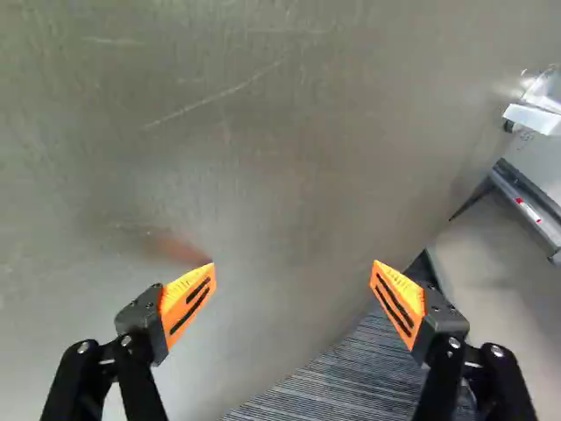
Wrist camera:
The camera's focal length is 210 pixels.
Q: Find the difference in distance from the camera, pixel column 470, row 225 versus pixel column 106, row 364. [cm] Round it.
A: about 107 cm
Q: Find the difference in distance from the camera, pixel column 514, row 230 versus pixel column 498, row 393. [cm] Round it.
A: about 83 cm
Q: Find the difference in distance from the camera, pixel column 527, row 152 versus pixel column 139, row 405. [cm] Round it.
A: about 71 cm
